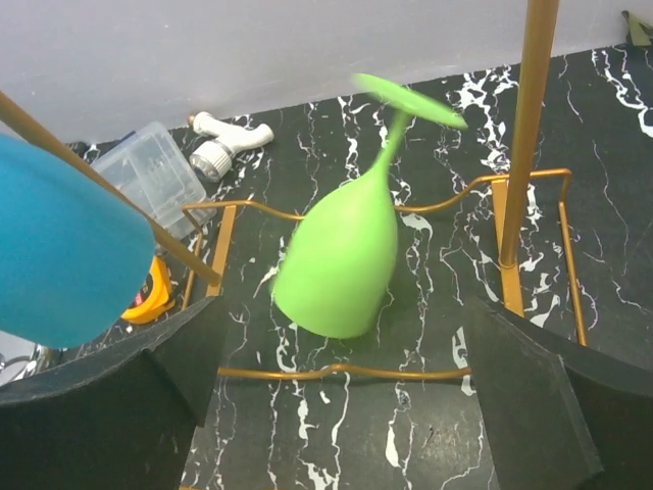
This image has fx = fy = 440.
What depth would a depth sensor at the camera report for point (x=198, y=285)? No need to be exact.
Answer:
Roughly 43 centimetres
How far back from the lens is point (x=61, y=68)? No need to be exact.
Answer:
Roughly 49 centimetres
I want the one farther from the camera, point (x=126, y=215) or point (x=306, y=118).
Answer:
Point (x=306, y=118)
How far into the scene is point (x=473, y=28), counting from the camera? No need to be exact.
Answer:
Roughly 43 centimetres
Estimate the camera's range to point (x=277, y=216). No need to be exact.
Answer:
Roughly 44 centimetres
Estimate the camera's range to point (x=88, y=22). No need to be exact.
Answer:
Roughly 44 centimetres
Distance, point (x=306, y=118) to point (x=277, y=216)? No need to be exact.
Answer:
Roughly 13 centimetres
